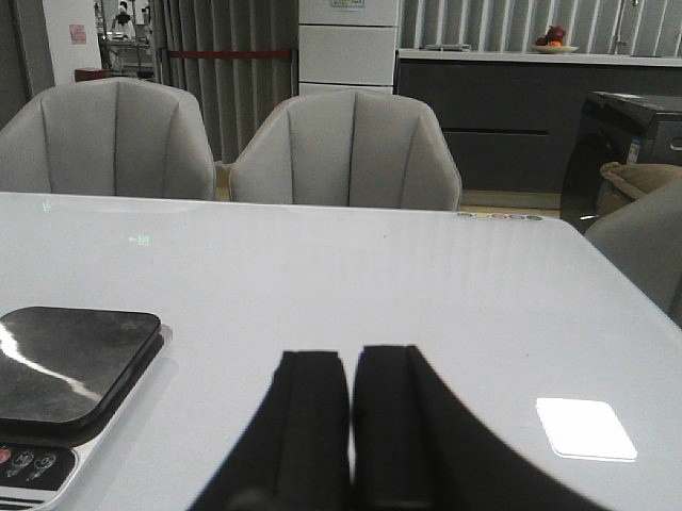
nearest to cam (the spot at pixel (x=233, y=356)|the spot at pixel (x=62, y=178)) ... The spot at pixel (x=233, y=356).
front-most of the spot at pixel (x=360, y=273), the spot at pixel (x=162, y=458) ... The spot at pixel (x=162, y=458).
real distance the spot at pixel (x=460, y=300) to the spot at pixel (x=162, y=458) ... 0.352 m.
the spot at pixel (x=137, y=142) z-depth ... 1.164 m.
range offset the spot at pixel (x=359, y=106) behind the spot at pixel (x=460, y=300) ... 0.568 m.
